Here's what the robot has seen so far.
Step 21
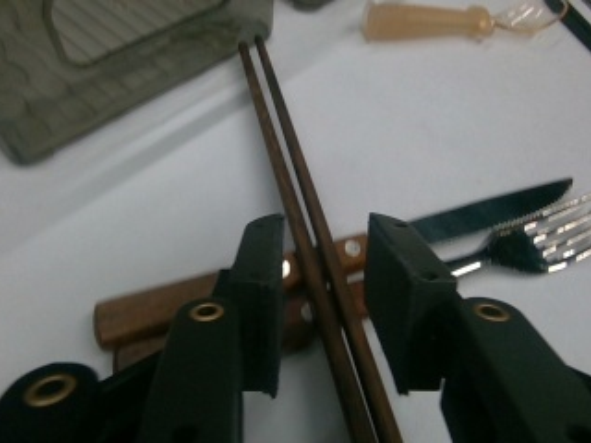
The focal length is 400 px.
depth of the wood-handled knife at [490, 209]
17.0 cm

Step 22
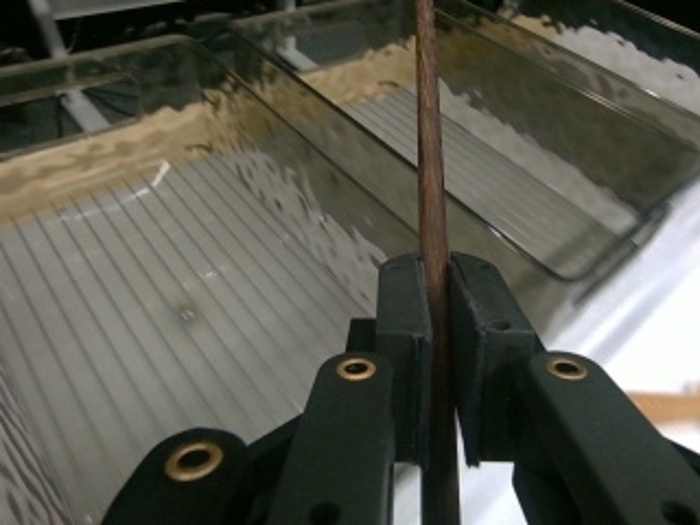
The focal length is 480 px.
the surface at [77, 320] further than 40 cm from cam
no

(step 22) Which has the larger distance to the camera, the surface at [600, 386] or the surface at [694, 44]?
the surface at [694, 44]

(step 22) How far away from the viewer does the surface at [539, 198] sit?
32.9 cm

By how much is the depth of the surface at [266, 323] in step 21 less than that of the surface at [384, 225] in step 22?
13.0 cm

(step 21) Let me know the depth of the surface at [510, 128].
20.7 cm

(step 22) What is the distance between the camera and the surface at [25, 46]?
142.9 cm

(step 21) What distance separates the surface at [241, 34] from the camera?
20.7 cm

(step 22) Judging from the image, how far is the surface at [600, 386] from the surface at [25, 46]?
178.2 cm

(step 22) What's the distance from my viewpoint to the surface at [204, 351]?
23.4 cm

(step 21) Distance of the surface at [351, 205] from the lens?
17.0 cm

